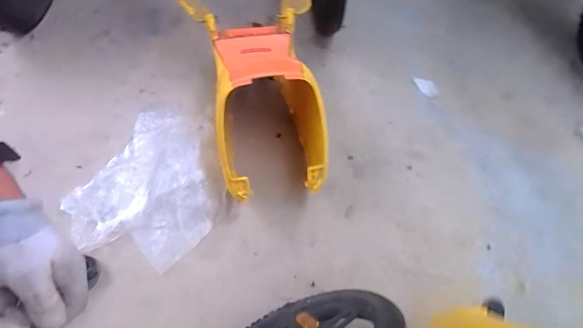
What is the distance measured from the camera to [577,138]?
1194 millimetres

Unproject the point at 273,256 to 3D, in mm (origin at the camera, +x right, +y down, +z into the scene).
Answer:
(-47, 240, 987)

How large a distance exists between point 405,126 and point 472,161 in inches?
8.62

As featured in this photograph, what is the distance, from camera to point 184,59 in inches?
49.66

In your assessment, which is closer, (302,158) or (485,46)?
(302,158)

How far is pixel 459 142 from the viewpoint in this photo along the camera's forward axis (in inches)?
45.21

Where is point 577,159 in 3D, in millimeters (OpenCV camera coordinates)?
(870, -14, 1161)

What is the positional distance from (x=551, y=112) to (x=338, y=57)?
70.6 centimetres

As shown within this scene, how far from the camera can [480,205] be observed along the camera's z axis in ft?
3.527

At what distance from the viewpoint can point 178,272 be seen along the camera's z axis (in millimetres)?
948

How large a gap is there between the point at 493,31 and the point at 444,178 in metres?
0.621

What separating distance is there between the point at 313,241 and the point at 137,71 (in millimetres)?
804

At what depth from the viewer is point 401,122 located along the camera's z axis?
1.185 m

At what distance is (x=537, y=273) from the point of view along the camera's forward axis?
101.6 centimetres

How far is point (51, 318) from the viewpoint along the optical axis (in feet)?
1.067

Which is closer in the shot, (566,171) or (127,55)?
(566,171)

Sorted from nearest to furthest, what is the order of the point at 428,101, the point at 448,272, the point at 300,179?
the point at 448,272, the point at 300,179, the point at 428,101

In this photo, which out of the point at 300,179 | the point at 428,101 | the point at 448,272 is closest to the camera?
the point at 448,272

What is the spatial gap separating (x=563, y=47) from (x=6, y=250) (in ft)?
5.484

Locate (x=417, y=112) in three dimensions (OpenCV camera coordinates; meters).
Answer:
(0.399, -0.164, 1.203)

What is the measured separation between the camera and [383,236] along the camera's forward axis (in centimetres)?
103.4

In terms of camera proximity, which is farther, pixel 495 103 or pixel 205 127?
pixel 495 103

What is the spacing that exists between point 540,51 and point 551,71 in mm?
87
